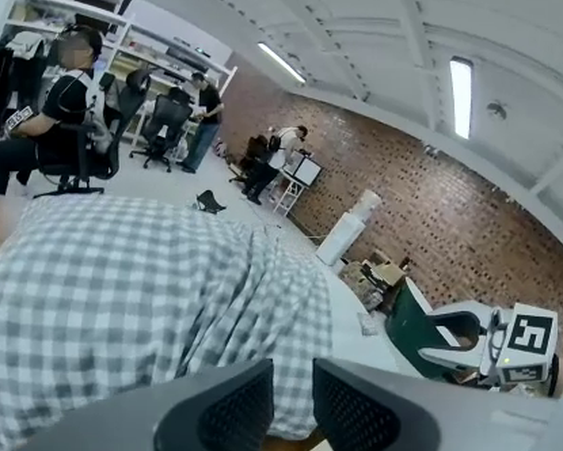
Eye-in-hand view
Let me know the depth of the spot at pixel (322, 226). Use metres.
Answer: It's 3.519 m away.
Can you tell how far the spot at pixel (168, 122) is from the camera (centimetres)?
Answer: Close to 238.6 cm.
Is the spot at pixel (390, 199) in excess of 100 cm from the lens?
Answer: Yes.
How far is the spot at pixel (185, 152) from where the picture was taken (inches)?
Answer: Close to 125.0 in.
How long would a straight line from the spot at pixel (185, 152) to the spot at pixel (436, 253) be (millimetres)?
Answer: roughly 4164 mm
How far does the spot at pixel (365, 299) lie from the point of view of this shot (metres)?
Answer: 2.524 m, roughly.
